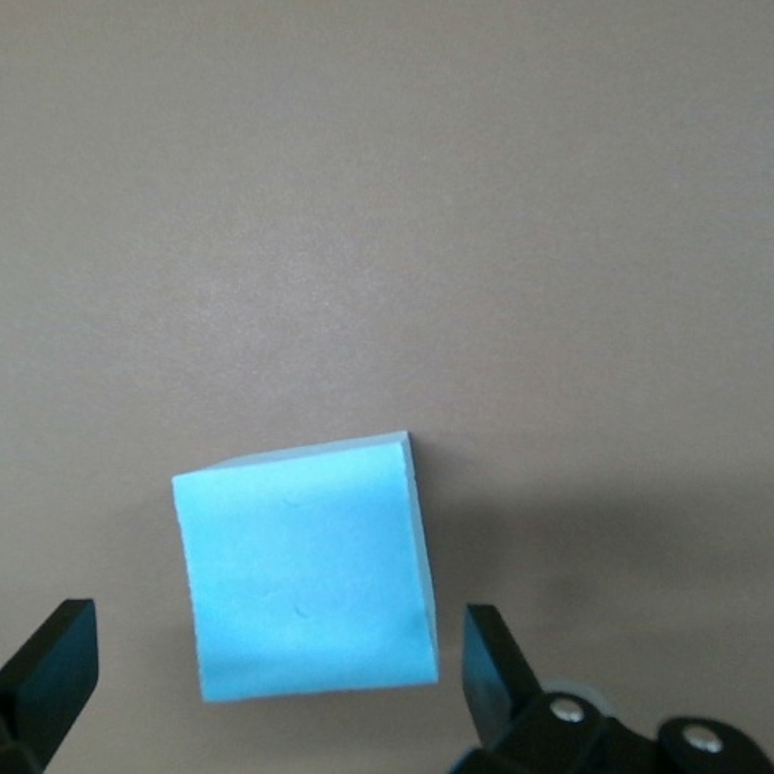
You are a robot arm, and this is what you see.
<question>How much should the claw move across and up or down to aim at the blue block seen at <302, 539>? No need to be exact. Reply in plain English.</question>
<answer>The end effector points straight at the blue block seen at <302, 539> after shifting 0 centimetres to the right and 2 centimetres up.</answer>
